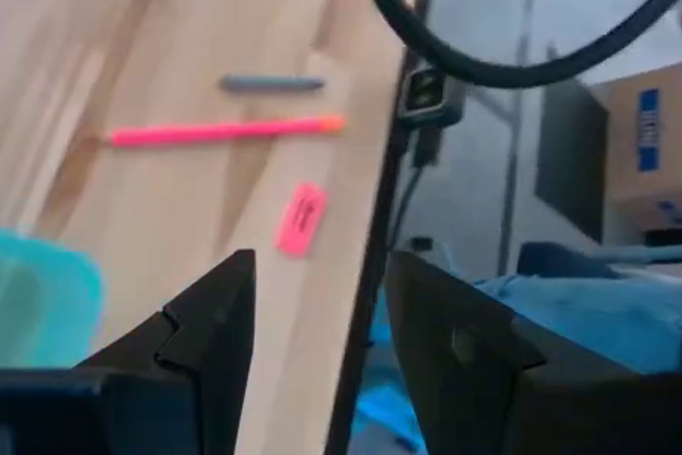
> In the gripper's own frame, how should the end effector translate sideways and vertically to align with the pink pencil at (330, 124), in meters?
Right by 0.024 meters / down by 0.025 meters.
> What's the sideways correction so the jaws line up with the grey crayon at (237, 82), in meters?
Left by 0.043 meters.
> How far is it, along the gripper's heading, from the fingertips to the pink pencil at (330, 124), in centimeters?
27.1 centimeters.
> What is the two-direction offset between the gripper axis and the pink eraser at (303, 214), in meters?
Right by 0.002 meters / down by 0.080 meters.
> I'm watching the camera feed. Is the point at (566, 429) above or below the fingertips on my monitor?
Below.
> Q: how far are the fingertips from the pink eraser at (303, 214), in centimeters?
23.8 centimeters.
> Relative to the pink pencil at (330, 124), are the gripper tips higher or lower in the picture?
Lower.
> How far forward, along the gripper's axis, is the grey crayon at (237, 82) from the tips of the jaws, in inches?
9.4 inches.
